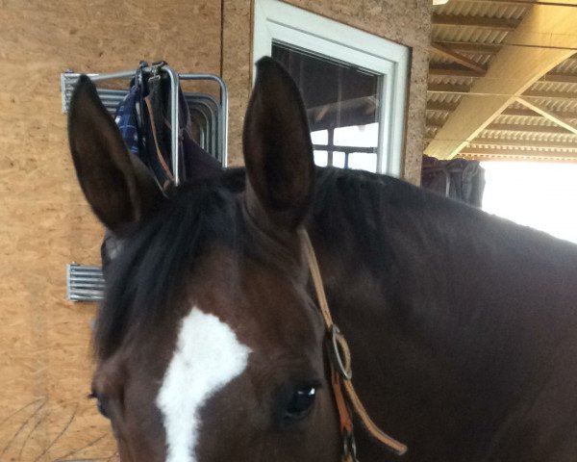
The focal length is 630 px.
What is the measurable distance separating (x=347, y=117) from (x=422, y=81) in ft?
1.31

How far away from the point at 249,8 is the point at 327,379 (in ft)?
6.23

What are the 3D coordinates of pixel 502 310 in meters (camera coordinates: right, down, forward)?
(0.36, 0.13, 1.06)

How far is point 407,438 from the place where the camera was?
1022mm

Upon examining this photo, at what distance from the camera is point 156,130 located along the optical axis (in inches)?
74.7

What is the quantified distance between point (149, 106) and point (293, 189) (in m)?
1.17

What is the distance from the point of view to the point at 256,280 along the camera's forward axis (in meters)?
0.84

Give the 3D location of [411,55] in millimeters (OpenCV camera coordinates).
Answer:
(578, -827, 2947)

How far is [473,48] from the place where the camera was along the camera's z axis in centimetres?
704

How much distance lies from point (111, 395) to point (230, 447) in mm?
181

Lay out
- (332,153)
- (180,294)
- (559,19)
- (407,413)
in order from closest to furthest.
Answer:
(180,294) < (407,413) < (332,153) < (559,19)

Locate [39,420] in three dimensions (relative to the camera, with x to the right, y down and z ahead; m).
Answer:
(-0.92, 0.70, 2.31)

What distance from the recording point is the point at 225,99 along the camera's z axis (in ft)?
7.25

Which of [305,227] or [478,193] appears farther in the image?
[478,193]

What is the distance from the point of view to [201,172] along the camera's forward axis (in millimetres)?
1984

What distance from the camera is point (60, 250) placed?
91.4 inches

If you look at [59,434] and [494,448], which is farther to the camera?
[59,434]

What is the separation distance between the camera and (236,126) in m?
2.47

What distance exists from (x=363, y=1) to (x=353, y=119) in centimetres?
53

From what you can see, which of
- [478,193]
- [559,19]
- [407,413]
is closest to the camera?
[407,413]

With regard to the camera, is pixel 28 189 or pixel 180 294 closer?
pixel 180 294

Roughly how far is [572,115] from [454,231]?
10141mm

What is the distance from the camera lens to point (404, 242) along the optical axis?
102cm
